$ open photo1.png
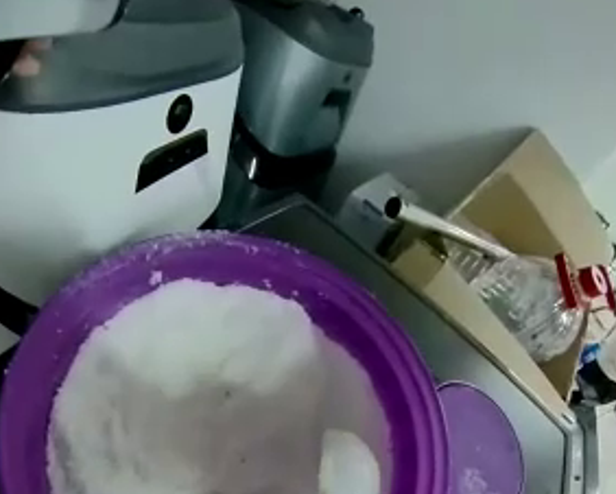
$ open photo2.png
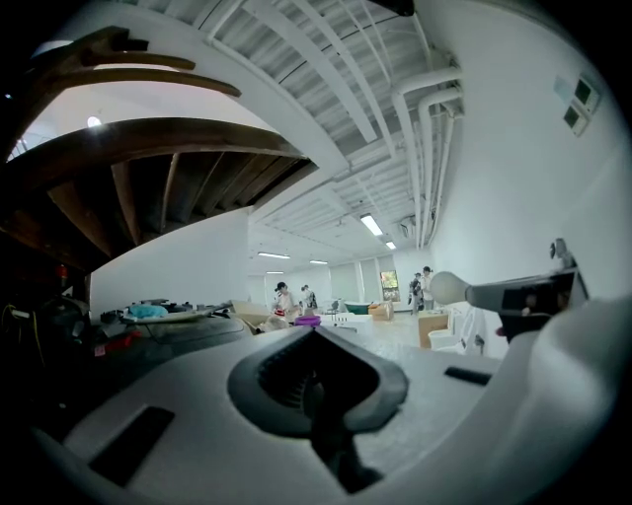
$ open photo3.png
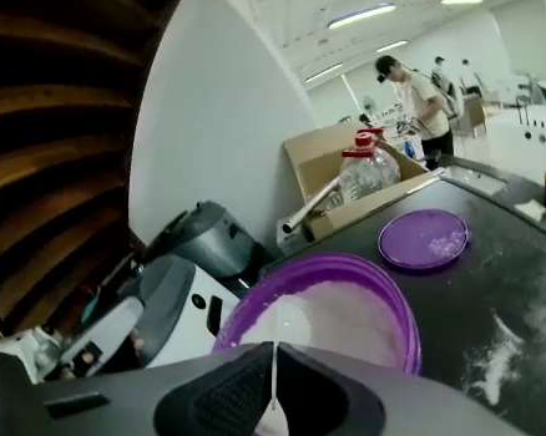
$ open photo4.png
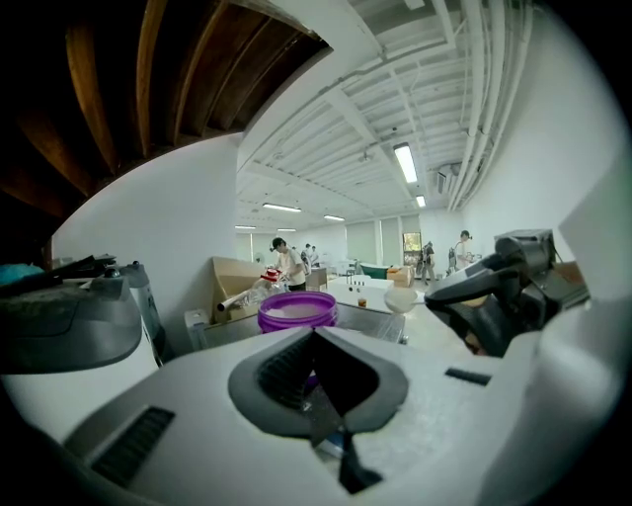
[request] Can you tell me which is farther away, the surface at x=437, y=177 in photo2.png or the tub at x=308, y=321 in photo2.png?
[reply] the surface at x=437, y=177 in photo2.png
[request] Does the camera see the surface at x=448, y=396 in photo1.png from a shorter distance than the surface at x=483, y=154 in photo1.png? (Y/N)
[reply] Y
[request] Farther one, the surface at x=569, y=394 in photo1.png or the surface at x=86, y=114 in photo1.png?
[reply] the surface at x=569, y=394 in photo1.png
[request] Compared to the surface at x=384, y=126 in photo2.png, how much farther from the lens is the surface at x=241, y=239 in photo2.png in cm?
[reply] 114.5cm
